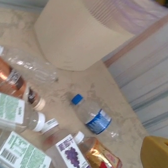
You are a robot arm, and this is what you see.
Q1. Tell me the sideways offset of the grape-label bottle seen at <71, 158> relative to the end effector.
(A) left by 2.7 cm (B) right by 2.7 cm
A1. (B) right by 2.7 cm

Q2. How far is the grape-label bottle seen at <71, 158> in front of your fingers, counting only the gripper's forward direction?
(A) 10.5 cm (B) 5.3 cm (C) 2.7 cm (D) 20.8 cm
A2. (D) 20.8 cm

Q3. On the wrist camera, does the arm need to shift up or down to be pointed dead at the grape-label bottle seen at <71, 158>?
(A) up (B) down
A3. (B) down

